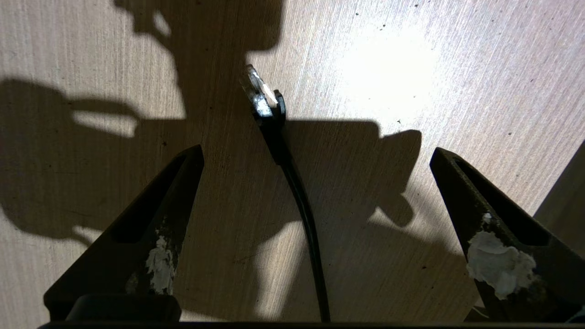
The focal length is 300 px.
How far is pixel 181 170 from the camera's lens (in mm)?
102

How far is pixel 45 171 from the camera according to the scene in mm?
161

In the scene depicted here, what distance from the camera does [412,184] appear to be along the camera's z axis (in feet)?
0.488

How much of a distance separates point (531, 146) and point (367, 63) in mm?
89

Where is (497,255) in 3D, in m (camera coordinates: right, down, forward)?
(0.058, 0.025, 0.082)

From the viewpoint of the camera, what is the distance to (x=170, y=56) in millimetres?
131

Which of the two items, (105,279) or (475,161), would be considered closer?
(105,279)

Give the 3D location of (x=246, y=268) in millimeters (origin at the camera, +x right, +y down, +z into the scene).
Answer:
(-28, 62, 181)

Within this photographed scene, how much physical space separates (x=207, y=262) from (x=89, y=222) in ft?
0.239

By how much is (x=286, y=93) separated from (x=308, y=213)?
0.061 m

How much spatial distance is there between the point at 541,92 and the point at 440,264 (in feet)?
0.332

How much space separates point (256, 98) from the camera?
12.9cm

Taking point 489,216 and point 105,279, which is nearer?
point 105,279

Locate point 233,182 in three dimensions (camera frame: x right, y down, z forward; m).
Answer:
(-0.031, 0.008, 0.155)

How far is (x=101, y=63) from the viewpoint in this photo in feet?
0.446

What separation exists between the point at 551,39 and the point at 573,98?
30 mm

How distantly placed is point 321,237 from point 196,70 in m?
0.107

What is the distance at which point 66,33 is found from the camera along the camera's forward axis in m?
0.132

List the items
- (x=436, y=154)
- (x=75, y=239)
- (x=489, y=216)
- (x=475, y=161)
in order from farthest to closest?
(x=75, y=239) → (x=475, y=161) → (x=436, y=154) → (x=489, y=216)

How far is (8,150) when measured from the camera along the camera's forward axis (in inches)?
6.16

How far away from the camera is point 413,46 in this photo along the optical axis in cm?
12.2

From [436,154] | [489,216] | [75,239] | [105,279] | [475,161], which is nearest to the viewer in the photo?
[105,279]
